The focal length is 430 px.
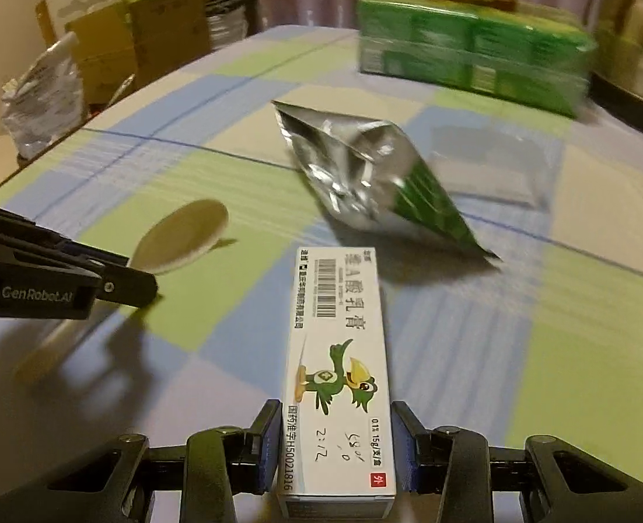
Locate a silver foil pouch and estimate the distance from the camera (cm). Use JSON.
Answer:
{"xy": [372, 174], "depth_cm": 24.9}

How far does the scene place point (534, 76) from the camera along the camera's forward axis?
39.5 centimetres

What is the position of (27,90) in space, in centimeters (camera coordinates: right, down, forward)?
(-76.6, -46.9, 89.5)

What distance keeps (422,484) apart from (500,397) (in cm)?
10.1

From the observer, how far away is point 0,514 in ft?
0.15

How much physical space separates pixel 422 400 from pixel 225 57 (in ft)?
1.87

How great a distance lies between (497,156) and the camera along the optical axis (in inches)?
13.11

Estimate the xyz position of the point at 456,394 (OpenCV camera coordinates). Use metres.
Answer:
(0.058, 0.056, 0.176)

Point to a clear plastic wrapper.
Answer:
(492, 166)

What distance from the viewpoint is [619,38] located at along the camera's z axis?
15.17 inches

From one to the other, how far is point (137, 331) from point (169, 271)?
0.05 m

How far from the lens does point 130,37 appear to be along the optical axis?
984 millimetres

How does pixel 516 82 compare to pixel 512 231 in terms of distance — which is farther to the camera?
pixel 516 82

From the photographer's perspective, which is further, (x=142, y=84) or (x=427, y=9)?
(x=142, y=84)

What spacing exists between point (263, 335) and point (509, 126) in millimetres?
319

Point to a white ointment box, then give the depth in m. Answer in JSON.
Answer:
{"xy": [337, 347], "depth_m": 0.149}

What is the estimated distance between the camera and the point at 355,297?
16.7 centimetres

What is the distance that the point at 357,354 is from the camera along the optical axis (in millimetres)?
146

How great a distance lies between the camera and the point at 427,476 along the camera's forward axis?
8.8 centimetres

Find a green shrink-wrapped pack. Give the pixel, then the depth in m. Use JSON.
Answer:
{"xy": [471, 52], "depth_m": 0.413}

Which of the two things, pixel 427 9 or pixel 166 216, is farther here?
pixel 427 9
